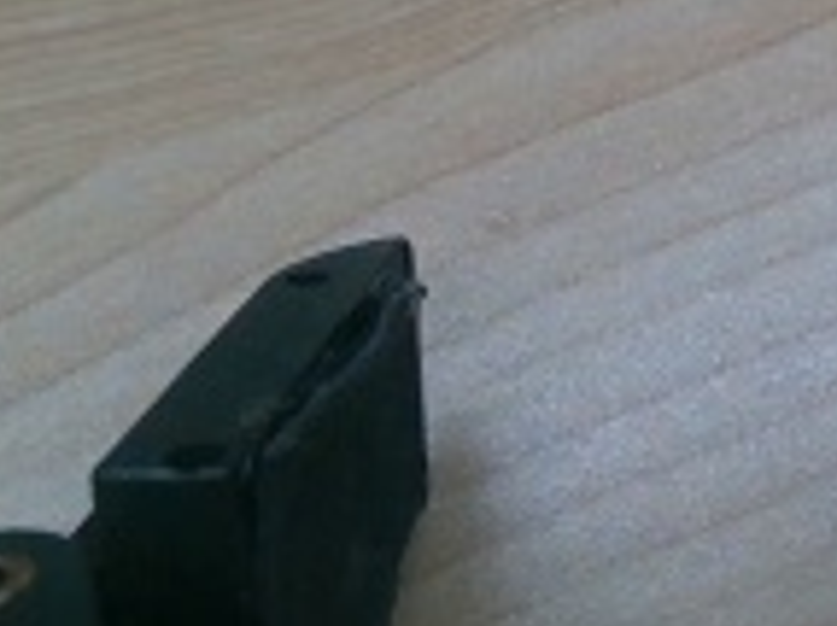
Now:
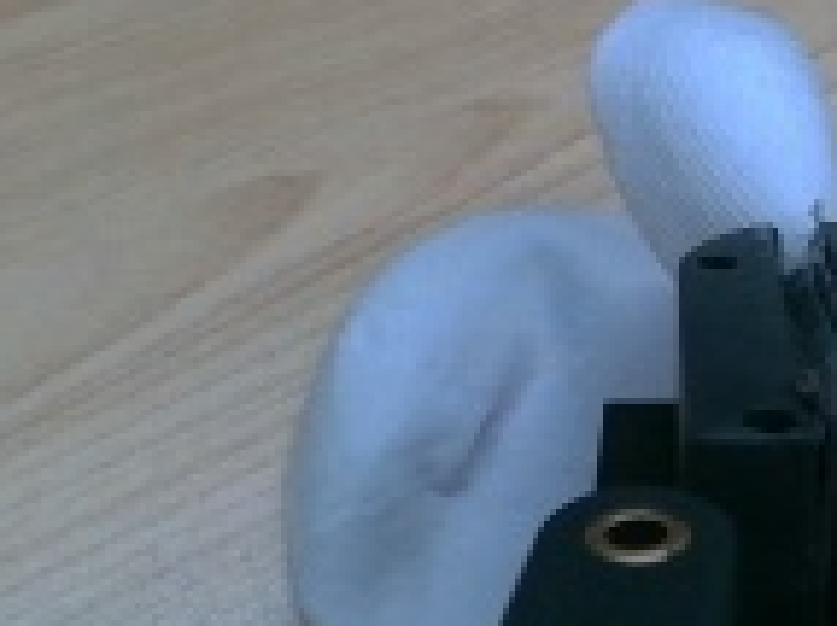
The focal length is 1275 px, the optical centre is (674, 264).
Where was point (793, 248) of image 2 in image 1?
moved
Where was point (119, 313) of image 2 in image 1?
out of view
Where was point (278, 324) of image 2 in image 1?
out of view
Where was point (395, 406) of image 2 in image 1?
out of view
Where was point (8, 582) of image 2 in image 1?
out of view
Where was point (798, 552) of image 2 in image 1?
on the gripper
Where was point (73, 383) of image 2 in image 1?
out of view
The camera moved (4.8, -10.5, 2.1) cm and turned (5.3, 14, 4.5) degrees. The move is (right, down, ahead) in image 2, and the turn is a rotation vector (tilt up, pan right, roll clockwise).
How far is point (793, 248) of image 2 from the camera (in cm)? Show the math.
Match in image 1: it moved, so can't triangulate
Depth by eye ≈ 12.3 cm
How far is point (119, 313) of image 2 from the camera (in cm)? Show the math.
Match in image 1: out of view, so can't triangulate
Depth by eye ≈ 17.4 cm
